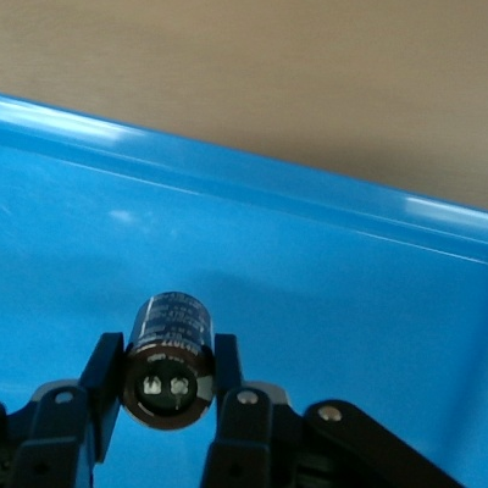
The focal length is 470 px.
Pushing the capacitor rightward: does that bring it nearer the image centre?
yes

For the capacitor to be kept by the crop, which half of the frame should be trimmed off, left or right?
right

